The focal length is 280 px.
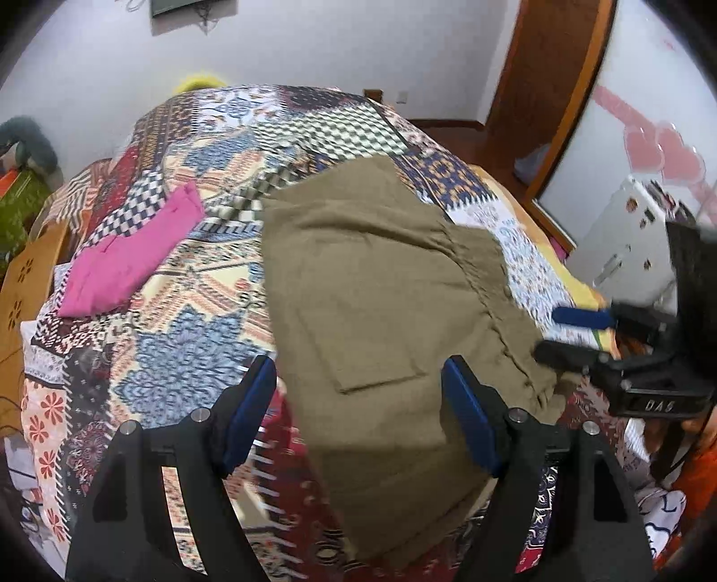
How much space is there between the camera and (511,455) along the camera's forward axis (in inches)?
2.26

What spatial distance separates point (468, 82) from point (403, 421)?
2.378 m

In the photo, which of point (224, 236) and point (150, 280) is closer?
point (150, 280)

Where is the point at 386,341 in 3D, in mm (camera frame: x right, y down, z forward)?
(14, 29, 149)

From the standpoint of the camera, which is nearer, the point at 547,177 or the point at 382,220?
the point at 382,220

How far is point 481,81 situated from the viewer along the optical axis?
1.605 metres

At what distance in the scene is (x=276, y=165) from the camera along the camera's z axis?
12.84 inches

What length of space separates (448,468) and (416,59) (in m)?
1.998

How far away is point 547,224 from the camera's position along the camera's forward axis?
3.886ft

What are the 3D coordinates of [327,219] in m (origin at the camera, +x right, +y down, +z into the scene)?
(-0.025, -0.053, 0.209)

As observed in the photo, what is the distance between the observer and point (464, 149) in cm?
168.2

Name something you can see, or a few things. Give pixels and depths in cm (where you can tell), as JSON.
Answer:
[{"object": "white appliance", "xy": [628, 237]}, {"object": "folded pink garment", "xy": [130, 255], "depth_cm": 27.1}, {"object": "patchwork bedspread", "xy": [188, 313], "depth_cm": 20.5}]

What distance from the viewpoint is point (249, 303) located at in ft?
0.709

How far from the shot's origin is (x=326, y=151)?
1.361 ft

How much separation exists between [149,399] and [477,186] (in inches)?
18.66

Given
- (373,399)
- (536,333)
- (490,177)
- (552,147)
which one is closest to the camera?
(373,399)

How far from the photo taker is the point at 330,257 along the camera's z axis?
0.191m

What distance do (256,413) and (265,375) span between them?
0.68 inches
